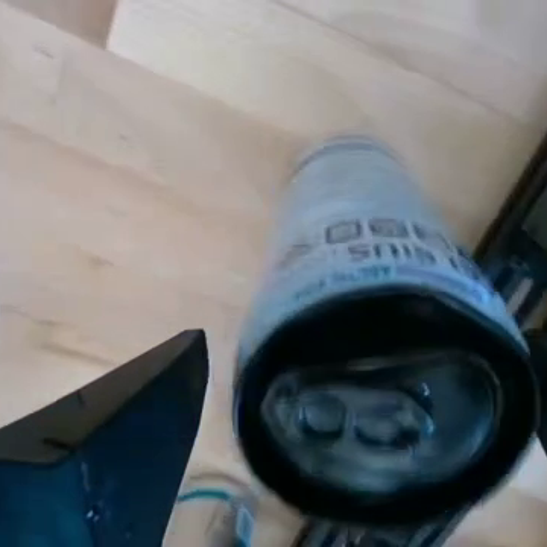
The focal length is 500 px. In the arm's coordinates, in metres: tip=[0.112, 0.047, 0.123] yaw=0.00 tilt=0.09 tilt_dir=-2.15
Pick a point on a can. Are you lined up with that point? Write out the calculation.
Can: at (386, 404)
Spot straight below the gripper: (372, 358)
Offset right in the picture ~ 0.002 m
Offset up in the picture ~ 0.006 m (measured parallel to the ground, though from here the point appears below the landing spot)
Picture right, in the arm's axes = (cos(yaw), sin(yaw)) = (cos(0.00), sin(0.00)) = (1.000, 0.000)
Picture up, in the arm's axes = (-sin(yaw), cos(yaw)) = (0.000, 1.000)
Move = offset right * picture right + offset up * picture up = 0.002 * (1.000, 0.000) + 0.006 * (0.000, 1.000) = (0.002, 0.006) m
New position = tip + move = (0.112, 0.047) + (0.002, 0.006) = (0.114, 0.053) m
Distance to move = sqrt(0.002**2 + 0.006**2) = 0.006 m
Lined up (within 0.02 m)? 0.006 < 0.02, so yes
